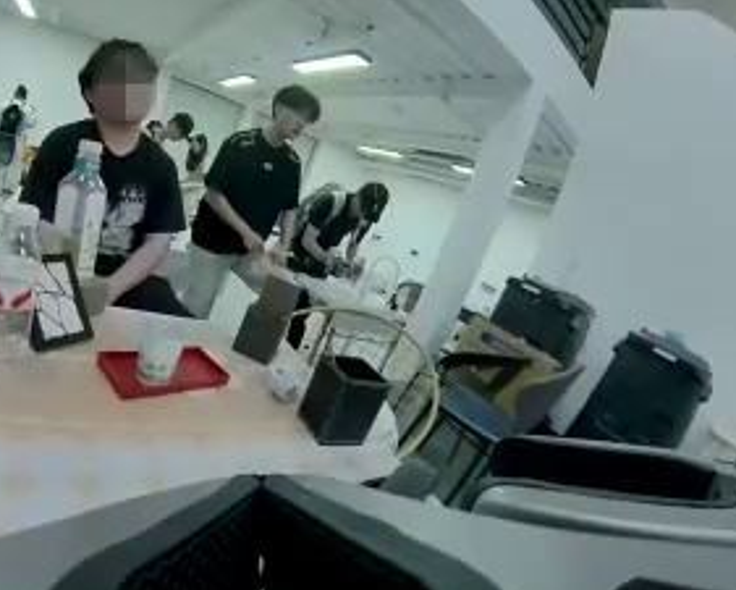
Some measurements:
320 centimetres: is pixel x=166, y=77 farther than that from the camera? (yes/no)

Yes.

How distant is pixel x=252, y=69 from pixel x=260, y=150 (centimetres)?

Best guess: 356.4 centimetres.

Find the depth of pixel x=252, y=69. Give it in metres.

That's 4.381 metres.

